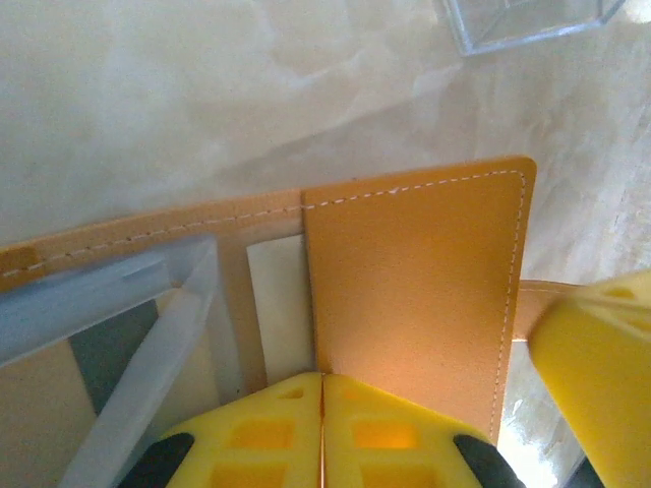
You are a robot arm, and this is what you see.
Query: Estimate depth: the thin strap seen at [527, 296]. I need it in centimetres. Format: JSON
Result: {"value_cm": 10.2}
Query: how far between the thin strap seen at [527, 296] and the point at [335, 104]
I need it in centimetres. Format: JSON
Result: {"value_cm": 6.8}
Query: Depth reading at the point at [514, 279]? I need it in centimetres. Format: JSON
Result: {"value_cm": 10.2}
